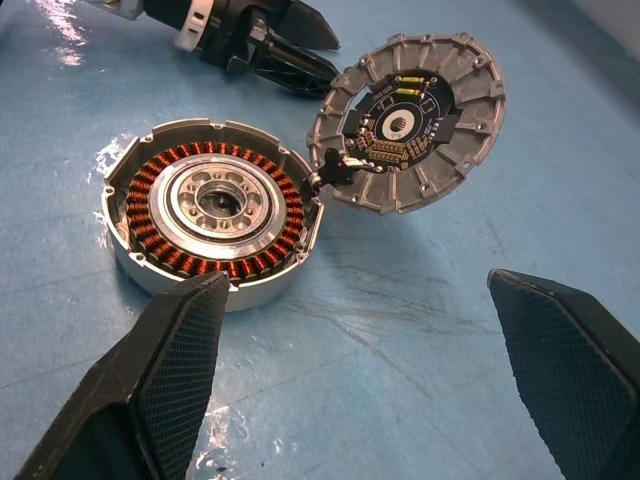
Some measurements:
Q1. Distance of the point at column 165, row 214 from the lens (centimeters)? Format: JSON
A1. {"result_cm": 17.2}

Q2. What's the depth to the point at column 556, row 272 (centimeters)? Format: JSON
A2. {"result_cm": 27.1}

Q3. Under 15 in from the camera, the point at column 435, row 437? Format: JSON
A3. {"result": true}

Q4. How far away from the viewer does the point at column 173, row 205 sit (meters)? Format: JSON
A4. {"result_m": 0.174}

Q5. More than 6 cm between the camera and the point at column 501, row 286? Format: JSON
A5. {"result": true}

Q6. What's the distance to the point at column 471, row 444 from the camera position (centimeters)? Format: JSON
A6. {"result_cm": 18.9}

